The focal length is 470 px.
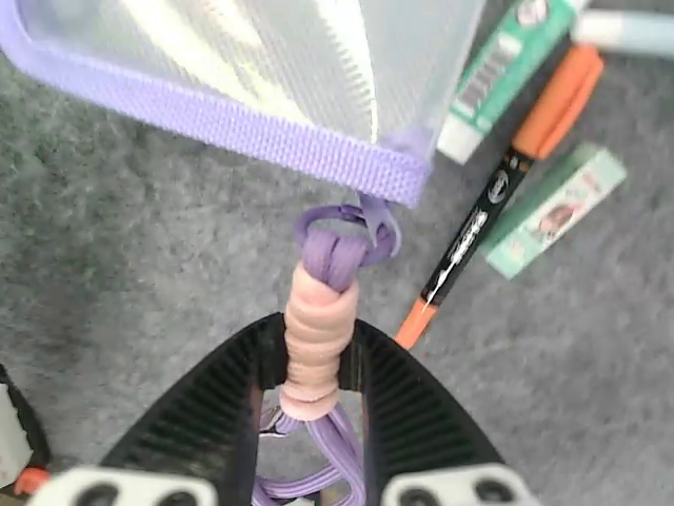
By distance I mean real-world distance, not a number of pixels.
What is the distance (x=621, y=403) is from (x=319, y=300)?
0.690 feet

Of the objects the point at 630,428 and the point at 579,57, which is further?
the point at 630,428

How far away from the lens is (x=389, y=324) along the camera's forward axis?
0.226m

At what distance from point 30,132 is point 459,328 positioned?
202 millimetres

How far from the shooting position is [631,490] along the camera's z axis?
270 millimetres

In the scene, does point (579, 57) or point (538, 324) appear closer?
point (579, 57)

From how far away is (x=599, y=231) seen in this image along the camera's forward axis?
0.678 ft

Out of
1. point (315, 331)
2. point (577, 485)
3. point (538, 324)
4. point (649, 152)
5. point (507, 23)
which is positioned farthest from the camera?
point (577, 485)

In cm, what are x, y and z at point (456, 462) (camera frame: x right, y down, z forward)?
(1.8, 3.5, 8.0)

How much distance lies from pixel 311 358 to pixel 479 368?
14.5cm

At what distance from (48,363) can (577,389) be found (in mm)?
264

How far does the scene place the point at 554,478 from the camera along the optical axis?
266 millimetres

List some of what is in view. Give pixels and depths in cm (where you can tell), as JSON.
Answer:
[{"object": "green-and-white tube", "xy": [500, 69], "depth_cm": 16.7}, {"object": "orange marker", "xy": [495, 201], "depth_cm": 19.2}, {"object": "purple cord", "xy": [337, 248]}, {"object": "small teal box", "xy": [553, 211], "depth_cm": 18.7}, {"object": "pink bead", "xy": [313, 317], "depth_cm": 11.0}]

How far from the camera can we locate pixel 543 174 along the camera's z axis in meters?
0.195

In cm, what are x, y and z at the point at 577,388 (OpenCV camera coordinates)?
(11.6, 6.8, 24.1)

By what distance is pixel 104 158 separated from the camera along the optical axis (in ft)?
0.637

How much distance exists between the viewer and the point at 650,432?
0.252m

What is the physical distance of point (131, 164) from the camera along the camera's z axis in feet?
0.640
